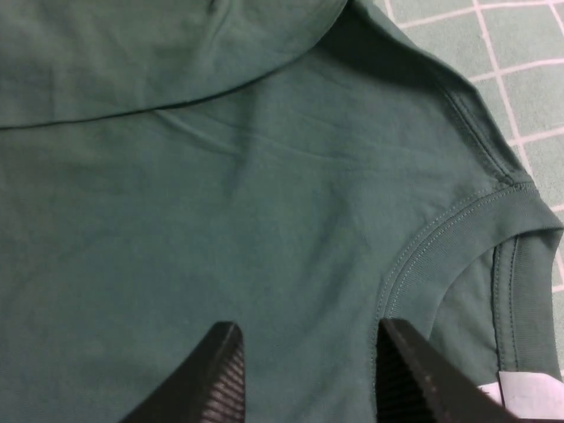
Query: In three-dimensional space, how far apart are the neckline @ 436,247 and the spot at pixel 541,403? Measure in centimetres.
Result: approx 8.6 centimetres
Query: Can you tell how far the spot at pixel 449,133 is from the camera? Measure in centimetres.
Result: It's 28.6 centimetres away.
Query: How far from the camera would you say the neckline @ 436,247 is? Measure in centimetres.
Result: Depth: 26.9 centimetres.
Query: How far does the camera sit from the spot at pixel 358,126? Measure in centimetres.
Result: 28.6 centimetres or so.
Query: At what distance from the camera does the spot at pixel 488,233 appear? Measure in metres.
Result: About 0.270 metres.
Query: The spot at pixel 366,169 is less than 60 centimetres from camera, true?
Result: yes
